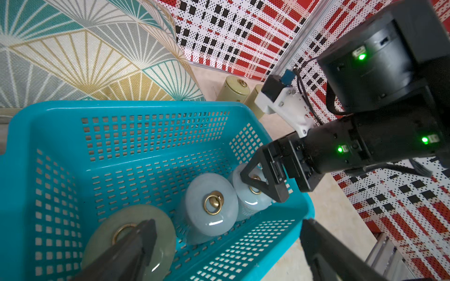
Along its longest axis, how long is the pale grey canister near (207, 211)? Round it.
11 cm.
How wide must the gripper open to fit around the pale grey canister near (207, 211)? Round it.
8 cm.
